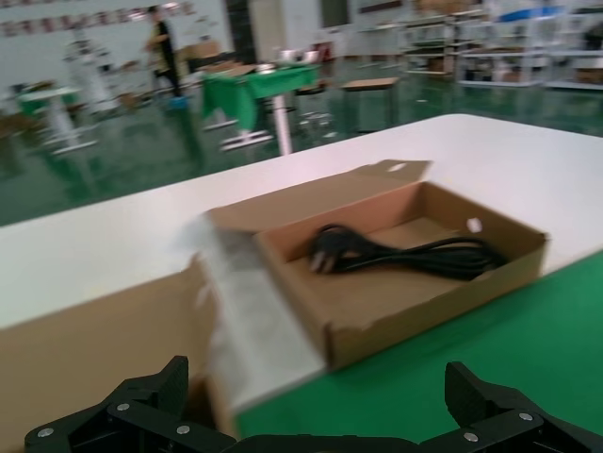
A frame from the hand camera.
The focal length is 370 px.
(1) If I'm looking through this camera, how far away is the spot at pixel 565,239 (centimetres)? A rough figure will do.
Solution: About 41 cm.
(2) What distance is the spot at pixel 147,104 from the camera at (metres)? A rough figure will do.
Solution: Roughly 6.39 m from the viewpoint.
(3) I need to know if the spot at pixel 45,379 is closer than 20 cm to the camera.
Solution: No
